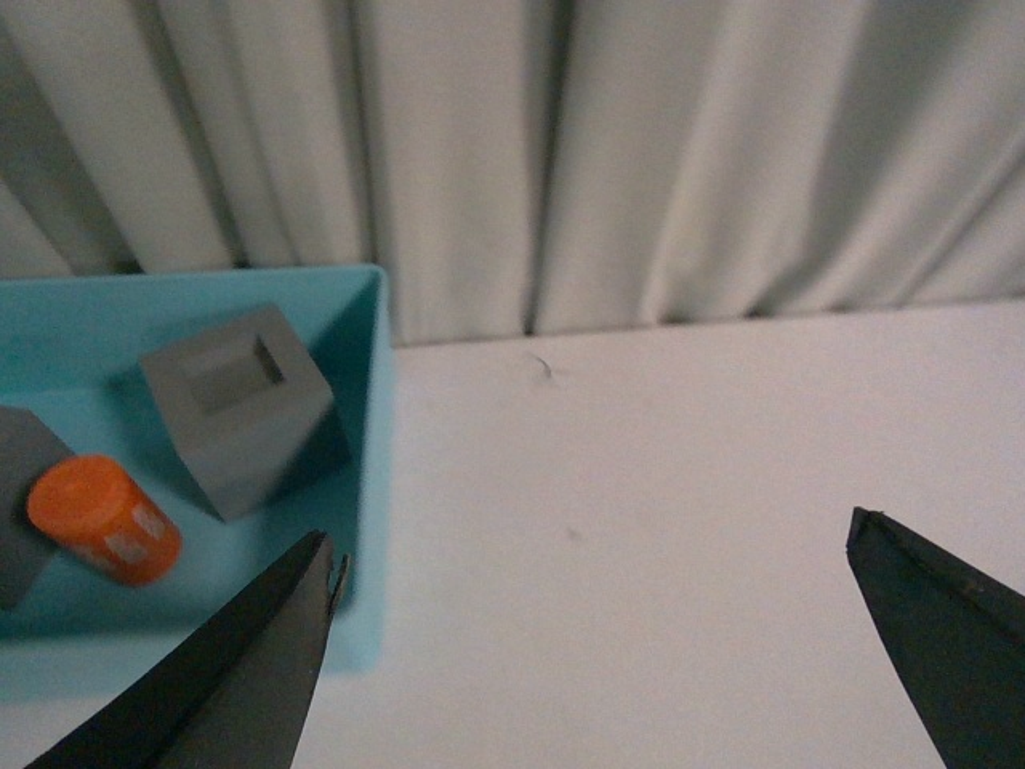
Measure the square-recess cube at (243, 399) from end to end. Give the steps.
Actual span ≈ 11.4 cm
Endpoints: (210, 330), (288, 491)
Span in pixels = √((288 - 210)² + (491 - 330)²) = 179 px
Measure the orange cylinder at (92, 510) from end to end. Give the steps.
Actual span ≈ 8.5 cm
Endpoints: (51, 469), (158, 576)
Span in pixels = √((158 - 51)² + (576 - 469)²) = 151 px
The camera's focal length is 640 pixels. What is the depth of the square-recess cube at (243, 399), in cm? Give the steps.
Distance from the camera = focal length × actual span / span in pixels = 640 × 11.4 / 179 = 40.8 cm
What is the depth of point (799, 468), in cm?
45.1
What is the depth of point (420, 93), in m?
0.334
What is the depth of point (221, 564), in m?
0.392
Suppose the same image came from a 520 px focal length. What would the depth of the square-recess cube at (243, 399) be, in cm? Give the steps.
Distance from the camera = focal length × actual span / span in pixels = 520 × 11.4 / 179 = 33.1 cm
